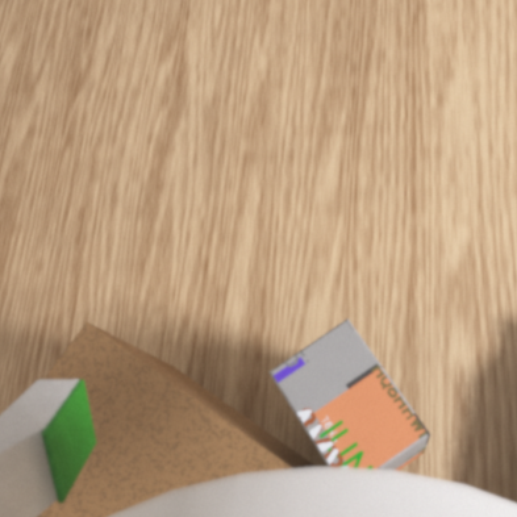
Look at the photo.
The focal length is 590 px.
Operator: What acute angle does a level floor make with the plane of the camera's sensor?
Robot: 26°
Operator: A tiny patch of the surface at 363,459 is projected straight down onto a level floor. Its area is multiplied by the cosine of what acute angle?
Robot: 0°
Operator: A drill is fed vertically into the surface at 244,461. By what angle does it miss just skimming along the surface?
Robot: 90°
